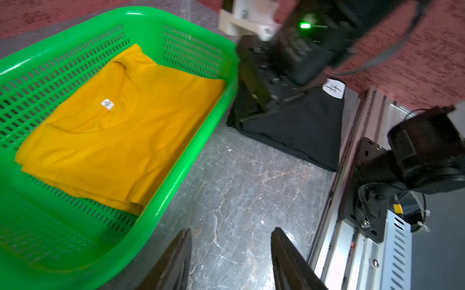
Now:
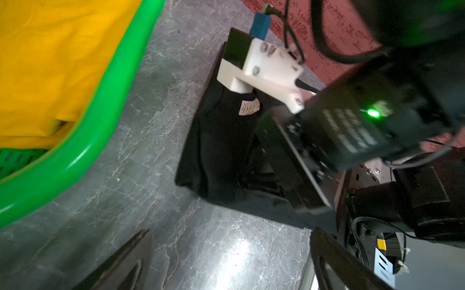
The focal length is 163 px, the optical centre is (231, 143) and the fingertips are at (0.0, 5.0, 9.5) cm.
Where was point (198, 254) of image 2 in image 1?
[235, 215]
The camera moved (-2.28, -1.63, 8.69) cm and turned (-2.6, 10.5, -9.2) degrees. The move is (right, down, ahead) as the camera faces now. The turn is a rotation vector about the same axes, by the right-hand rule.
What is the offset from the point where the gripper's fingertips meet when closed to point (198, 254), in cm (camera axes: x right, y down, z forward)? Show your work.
Match in image 1: (235, 215)
Lens distortion: small
With the camera's turn undone = (235, 215) rotated by (2.6, -10.5, 9.2) degrees = (194, 205)
Disparity in y = 205 − 254 = -49 px
Pixels from centre = 205 − 143 = 62 px
Depth = (focal length × move down − pixels from centre × move ahead) / disparity = (163 × (-1.63) − 62 × 8.69) / (-49) = (-265.69 − 538.78) / (-49) = -804.47 / (-49) = 16.4 cm
Right of the camera ≈ -3.3 cm
Down from the camera ≈ 10.5 cm
From the fingertips = (right, down, depth) − fingertips = (-3.3, 10.5, 16.4) − (0.0, 5.0, 9.5) = (-3.3, 5.5, 6.9) cm
Would closing now pinch that exact spot? no
